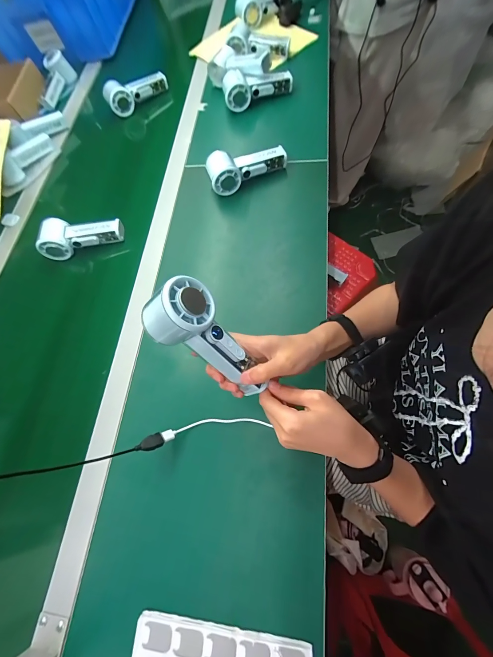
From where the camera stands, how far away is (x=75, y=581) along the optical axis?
367 millimetres

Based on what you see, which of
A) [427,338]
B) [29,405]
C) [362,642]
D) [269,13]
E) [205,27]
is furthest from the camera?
[205,27]

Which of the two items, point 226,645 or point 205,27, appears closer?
point 226,645

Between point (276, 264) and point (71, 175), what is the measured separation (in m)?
0.789

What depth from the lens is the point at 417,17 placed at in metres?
0.720

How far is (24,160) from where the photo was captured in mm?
696

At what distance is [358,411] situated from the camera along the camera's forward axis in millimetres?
346

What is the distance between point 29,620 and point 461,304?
125.8 cm

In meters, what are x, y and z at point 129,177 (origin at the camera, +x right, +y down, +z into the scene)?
(-0.375, -0.484, 0.916)

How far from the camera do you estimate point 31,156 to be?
0.704 metres

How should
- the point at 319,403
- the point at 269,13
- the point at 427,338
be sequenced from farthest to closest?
the point at 269,13 → the point at 427,338 → the point at 319,403

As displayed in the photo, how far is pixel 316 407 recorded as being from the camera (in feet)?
0.966

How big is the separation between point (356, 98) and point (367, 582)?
1461mm

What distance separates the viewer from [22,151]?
683mm

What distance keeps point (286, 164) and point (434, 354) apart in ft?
1.494

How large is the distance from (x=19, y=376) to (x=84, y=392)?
0.144m

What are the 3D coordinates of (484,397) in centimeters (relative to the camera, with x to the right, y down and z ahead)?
(20.5, 6.0, 24.7)

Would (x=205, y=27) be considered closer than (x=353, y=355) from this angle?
No

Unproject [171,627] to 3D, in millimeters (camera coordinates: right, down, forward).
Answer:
(-86, 341, 325)

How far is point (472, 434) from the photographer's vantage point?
258 mm

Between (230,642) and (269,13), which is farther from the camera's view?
(269,13)

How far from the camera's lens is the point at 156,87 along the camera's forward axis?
73.8 centimetres

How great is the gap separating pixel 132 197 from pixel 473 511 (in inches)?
43.88
